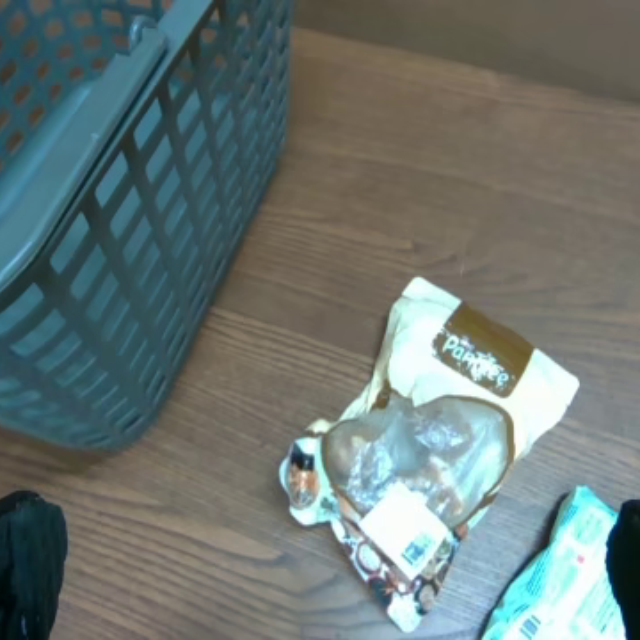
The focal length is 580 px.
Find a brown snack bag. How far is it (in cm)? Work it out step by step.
Pixel: (393, 472)
Edge pixels: (351, 403), (489, 503)
Span in the image = sqrt((489 - 351)^2 + (503 - 403)^2) = 170 px
Real span ≈ 12.2 cm
Distance = focal length * real span / span in the image = 580 * 12.2 / 170 = 41.6 cm
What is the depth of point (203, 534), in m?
0.408
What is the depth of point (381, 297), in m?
0.497
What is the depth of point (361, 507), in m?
0.379
